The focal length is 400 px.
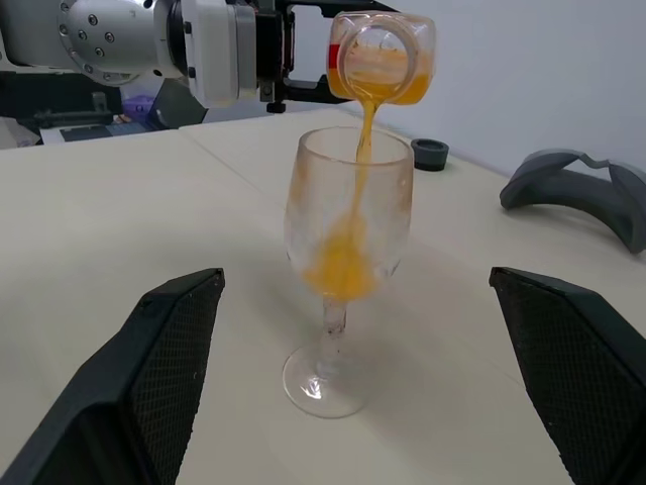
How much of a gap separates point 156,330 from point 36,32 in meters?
0.254

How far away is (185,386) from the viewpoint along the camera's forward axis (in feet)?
0.246

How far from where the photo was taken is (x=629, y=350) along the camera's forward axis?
62mm

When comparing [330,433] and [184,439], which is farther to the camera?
[330,433]

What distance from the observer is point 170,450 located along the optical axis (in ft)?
0.223

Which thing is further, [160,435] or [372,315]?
[372,315]

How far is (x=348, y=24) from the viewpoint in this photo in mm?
181

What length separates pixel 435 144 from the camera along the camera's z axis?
667mm

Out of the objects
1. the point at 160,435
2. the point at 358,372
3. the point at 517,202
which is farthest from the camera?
the point at 517,202

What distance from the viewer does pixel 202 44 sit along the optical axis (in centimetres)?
21.3

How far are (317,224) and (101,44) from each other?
0.168 metres

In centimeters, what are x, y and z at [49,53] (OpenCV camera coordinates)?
(-16.1, -11.3, 23.5)

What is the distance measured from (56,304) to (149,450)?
0.326m

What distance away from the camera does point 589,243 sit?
50.2cm

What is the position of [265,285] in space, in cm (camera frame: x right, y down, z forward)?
(-4.9, 4.1, 37.4)

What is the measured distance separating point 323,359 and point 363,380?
3.4 cm

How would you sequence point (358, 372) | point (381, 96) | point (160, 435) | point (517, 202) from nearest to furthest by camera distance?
point (160, 435) → point (381, 96) → point (358, 372) → point (517, 202)

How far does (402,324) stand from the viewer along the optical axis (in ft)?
1.131

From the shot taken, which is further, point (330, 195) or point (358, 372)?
point (358, 372)

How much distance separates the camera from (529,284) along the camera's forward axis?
0.086 meters

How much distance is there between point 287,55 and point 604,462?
0.784ft

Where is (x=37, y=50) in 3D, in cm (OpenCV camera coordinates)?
(-16.7, -11.4, 23.4)

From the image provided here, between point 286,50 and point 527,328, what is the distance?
8.39 inches
